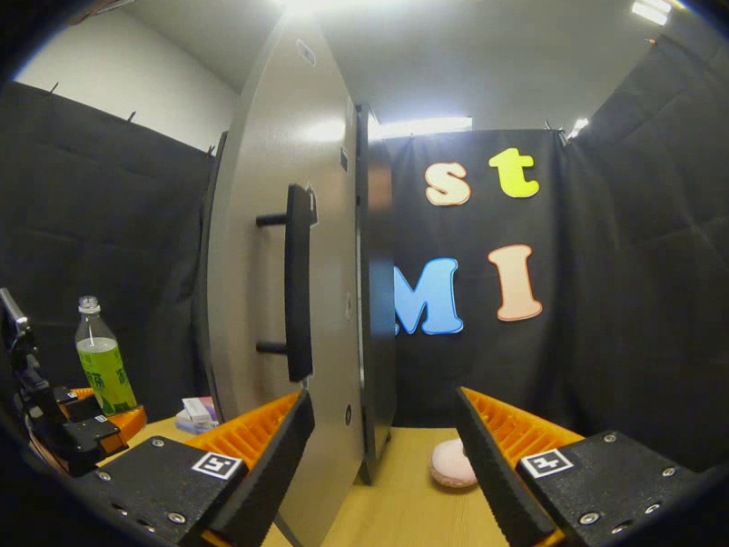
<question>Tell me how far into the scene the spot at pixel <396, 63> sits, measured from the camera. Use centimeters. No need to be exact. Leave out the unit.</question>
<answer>138</answer>
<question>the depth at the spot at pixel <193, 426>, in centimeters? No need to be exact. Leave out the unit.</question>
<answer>57</answer>
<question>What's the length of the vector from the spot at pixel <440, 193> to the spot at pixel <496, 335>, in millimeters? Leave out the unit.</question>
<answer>602</answer>
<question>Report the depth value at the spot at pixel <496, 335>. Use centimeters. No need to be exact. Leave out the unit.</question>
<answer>80</answer>
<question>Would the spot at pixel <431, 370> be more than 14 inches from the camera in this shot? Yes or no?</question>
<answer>yes</answer>
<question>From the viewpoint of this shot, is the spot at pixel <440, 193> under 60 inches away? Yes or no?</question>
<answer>yes</answer>
